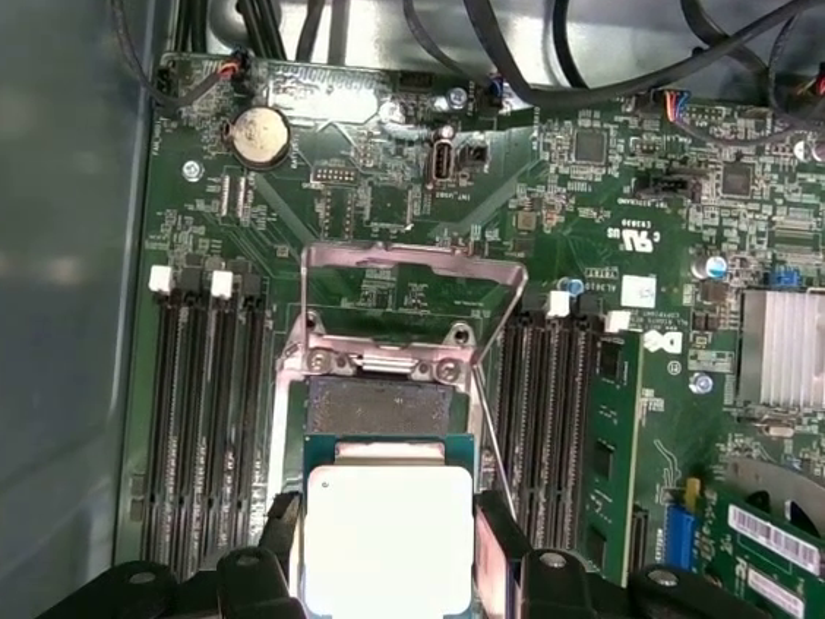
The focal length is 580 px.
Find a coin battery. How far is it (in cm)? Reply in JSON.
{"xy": [258, 136], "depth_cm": 20.7}
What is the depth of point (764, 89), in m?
0.221
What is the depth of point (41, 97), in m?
0.136
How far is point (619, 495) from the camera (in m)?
0.187
